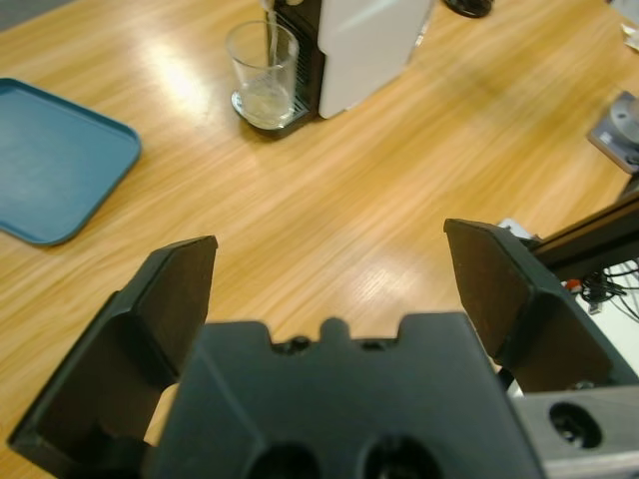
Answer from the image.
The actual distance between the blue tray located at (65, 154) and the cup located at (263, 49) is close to 26.5 cm.
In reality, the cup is 6.3 cm wide.
